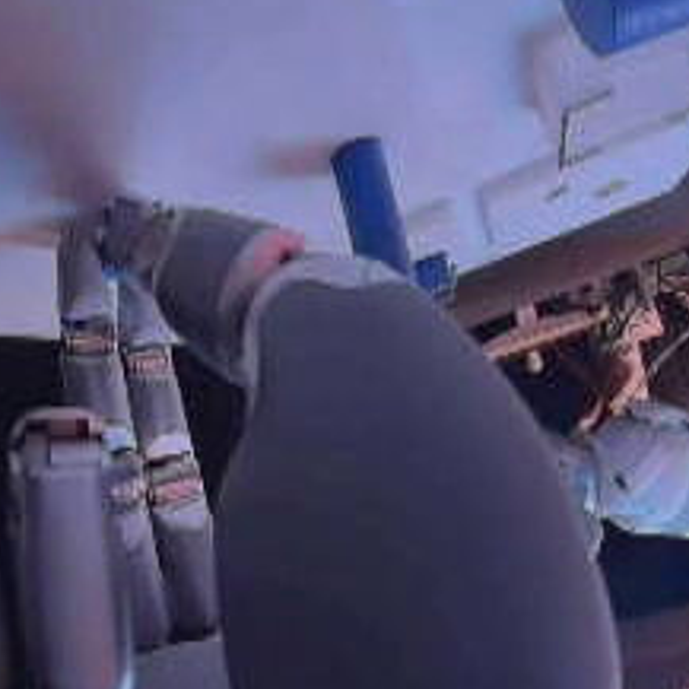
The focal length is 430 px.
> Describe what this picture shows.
A blurry, purple-tinted close view shows a grey robotic hand with segmented fingers in front of a pale surface, with blue cylindrical objects beyond it and a jumble of mechanical parts on the right.
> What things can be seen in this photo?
A grey robotic hand with jointed fingers, blue cylinder-like objects, a pale surface, and some exposed wiring or machinery at the right.
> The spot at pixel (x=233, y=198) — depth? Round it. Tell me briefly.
It's 15 centimetres away.
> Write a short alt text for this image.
Close-up of a grey robotic hand over a pale surface, with a blue cylindrical object just beyond it.
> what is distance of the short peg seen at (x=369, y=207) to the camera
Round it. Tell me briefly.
I'd estimate 12 centimetres.
